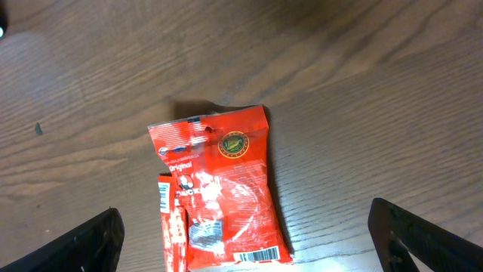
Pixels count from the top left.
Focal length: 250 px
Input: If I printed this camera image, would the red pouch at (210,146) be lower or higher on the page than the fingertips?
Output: Higher
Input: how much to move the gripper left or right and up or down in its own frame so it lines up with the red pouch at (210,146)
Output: Left by 0.028 metres; down by 0.035 metres
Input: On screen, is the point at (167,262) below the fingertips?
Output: Yes
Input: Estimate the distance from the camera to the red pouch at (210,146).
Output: 0.231 metres
